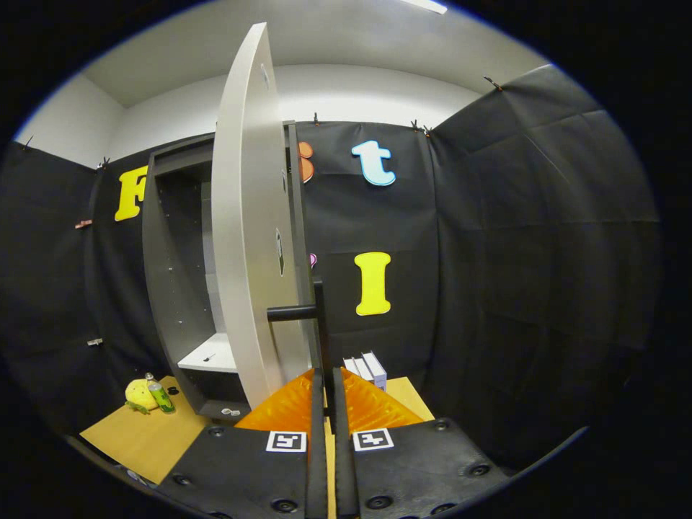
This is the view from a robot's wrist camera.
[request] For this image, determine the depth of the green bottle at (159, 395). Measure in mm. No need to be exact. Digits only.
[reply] 469
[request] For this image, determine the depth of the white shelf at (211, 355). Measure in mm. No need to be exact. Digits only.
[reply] 485
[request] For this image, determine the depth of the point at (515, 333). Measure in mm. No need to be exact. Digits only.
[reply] 704
